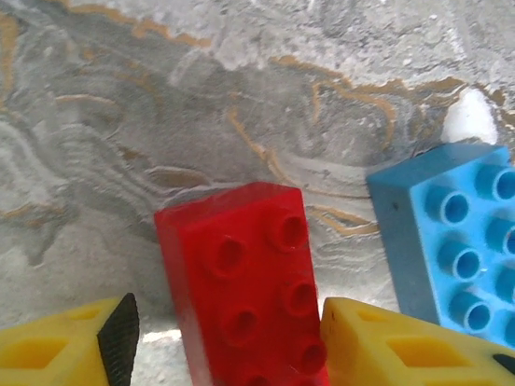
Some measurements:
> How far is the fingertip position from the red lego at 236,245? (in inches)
1.0 in
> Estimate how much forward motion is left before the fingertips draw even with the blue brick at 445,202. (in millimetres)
11 mm
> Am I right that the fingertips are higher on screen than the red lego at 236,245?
no
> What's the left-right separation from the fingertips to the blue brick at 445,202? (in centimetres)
right 5.5 cm
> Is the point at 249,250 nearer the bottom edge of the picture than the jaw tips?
no
